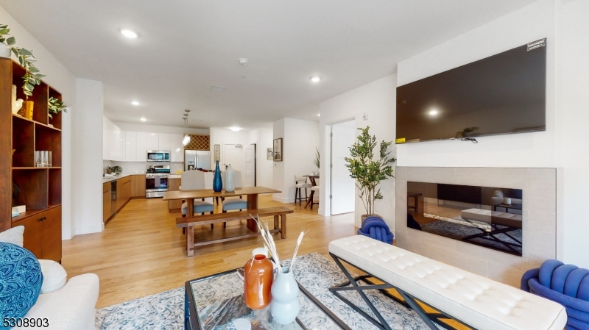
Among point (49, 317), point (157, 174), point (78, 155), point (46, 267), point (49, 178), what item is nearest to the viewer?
point (49, 317)

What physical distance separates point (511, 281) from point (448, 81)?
2.11 m

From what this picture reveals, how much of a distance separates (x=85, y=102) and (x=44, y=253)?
269 cm

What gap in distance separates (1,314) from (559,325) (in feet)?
8.14

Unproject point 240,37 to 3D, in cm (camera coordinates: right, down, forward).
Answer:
(-59, -139, 242)

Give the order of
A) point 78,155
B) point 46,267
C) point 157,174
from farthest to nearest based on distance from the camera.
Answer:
point 157,174 > point 78,155 > point 46,267

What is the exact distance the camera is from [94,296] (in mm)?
1315

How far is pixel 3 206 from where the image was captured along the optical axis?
1567mm

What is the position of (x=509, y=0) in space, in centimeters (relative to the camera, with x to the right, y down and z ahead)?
(185, -142, 191)

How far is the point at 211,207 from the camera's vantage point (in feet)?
12.1

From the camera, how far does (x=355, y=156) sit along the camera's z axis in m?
3.54

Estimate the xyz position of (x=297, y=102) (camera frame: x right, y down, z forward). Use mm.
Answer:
(73, -1384, 4883)

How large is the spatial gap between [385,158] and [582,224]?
6.51 ft

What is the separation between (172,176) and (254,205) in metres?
4.70

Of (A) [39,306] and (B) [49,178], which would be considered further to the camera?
(B) [49,178]

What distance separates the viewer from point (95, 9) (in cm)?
197

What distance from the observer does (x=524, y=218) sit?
2002 millimetres

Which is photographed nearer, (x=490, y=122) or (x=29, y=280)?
(x=29, y=280)

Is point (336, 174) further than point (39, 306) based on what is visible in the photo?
Yes

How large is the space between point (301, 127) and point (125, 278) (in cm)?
530

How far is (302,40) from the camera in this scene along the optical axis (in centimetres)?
246

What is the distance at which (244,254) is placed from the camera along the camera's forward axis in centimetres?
279

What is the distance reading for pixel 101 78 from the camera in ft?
11.6
